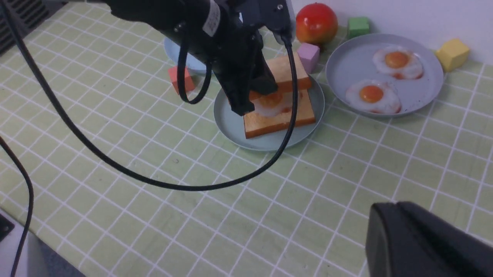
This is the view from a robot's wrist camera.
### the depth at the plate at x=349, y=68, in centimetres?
Approximately 62.4 centimetres.

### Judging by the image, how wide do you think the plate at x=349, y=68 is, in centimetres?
Roughly 18.6 centimetres.

